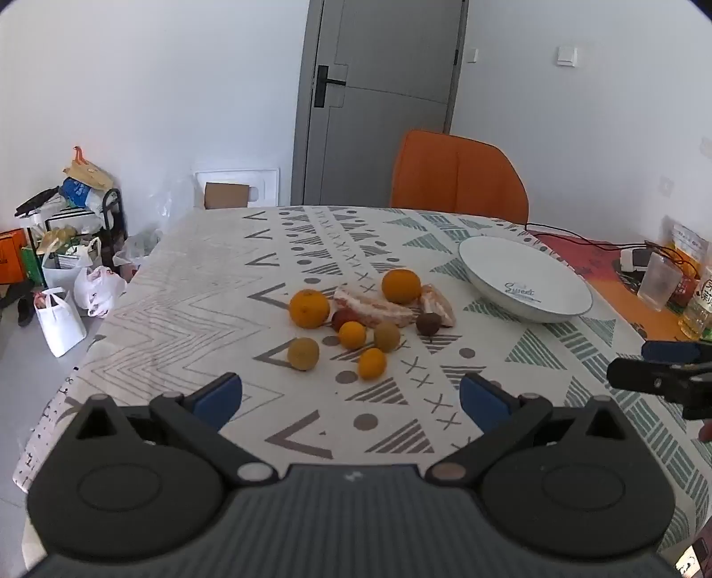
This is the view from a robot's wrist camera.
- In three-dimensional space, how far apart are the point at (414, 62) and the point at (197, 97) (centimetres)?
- They're about 114.7 centimetres apart.
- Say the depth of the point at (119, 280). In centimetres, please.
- Roughly 119.9 centimetres from the viewpoint.
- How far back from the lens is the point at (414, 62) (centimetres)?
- Its depth is about 143.8 centimetres.
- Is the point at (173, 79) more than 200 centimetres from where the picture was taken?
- No.
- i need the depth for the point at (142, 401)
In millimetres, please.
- Maybe 208 millimetres.
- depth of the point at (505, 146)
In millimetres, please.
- About 1276 millimetres.
